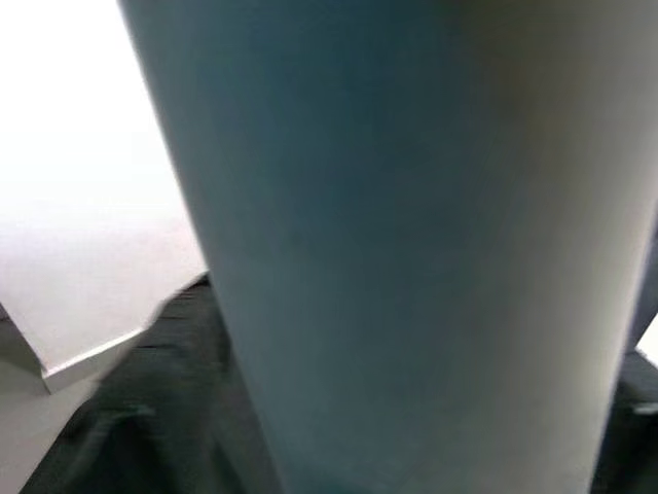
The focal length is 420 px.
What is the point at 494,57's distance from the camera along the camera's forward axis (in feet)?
0.130

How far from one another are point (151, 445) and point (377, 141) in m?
0.055

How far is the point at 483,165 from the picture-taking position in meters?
0.043

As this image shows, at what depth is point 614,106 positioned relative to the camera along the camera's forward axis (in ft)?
0.139

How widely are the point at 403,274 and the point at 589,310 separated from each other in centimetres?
2.6

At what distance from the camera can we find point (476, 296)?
0.165ft

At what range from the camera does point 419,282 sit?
5.0 centimetres

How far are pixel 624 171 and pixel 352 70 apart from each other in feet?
0.106

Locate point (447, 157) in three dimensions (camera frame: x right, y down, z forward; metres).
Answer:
(0.012, -0.008, 0.043)

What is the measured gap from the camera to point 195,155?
2.10 inches

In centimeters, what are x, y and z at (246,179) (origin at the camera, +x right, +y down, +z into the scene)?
(-1.0, -0.7, 5.0)

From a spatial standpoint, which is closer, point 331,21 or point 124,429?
point 331,21

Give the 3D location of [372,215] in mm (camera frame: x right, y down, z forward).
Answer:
(5, -3, 47)

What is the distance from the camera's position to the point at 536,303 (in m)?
0.051

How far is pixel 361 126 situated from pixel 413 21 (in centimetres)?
1.1

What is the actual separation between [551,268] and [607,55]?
0.076 ft

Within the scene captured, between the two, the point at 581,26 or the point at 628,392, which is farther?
the point at 628,392

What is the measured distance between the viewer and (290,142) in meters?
0.046

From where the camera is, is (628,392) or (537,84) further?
(628,392)

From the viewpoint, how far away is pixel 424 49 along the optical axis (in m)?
0.040

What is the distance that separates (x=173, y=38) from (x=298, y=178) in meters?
0.021
